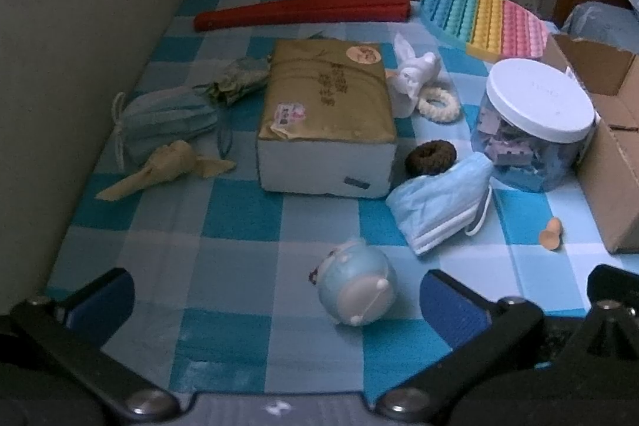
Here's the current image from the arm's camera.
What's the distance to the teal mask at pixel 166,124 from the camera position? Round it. About 35 centimetres from the camera.
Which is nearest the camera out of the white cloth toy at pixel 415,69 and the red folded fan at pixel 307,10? The white cloth toy is nearer the lens.
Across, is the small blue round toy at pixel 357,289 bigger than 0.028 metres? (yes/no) yes
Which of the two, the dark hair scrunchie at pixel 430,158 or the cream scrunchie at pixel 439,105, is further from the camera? It would be the cream scrunchie.
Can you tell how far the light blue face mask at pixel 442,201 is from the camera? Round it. Roughly 28 centimetres from the viewpoint.
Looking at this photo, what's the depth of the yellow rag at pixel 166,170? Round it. Around 32 centimetres.
